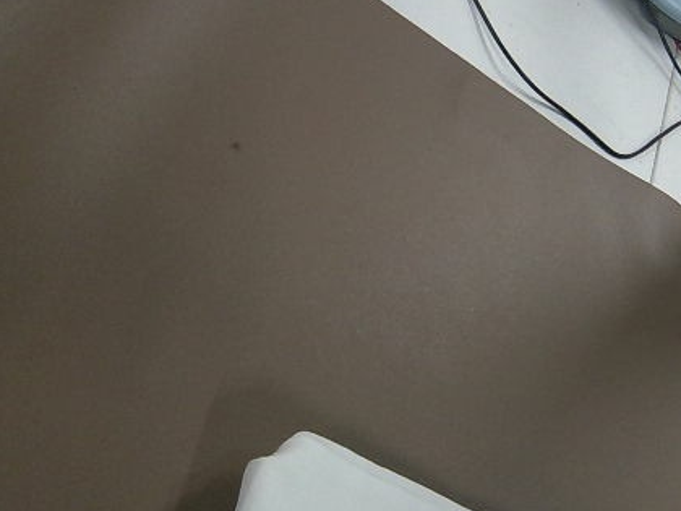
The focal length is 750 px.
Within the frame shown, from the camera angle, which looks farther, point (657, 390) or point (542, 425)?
point (657, 390)

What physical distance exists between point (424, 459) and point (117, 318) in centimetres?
12.7

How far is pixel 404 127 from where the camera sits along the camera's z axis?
0.347 m

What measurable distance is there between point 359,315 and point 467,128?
117 mm

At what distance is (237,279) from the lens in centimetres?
28.9

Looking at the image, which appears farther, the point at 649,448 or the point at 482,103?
the point at 482,103

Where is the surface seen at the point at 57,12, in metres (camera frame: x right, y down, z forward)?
(-0.107, -0.093, 0.295)

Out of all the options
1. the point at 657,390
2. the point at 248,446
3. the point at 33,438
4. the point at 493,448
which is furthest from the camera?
the point at 657,390

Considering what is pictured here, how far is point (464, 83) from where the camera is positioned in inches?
14.65

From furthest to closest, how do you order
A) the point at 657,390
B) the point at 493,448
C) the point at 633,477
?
the point at 657,390 → the point at 633,477 → the point at 493,448

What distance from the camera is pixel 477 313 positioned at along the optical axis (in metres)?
0.330

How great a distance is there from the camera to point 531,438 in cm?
32.0

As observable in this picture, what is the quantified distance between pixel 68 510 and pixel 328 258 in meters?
0.128

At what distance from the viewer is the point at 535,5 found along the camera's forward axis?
580 mm

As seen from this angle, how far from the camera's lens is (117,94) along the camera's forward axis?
29.5cm

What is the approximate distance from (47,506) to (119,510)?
0.021 meters

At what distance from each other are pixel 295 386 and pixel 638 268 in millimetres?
200

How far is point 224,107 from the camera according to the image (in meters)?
0.312

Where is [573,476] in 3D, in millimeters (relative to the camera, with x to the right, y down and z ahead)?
(101, 96, 322)

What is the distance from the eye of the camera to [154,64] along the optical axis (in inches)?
12.02

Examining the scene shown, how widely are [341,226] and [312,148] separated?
0.119ft

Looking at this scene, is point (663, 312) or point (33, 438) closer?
point (33, 438)

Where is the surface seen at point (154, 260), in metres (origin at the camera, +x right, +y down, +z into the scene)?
(-0.066, 0.002, 0.279)
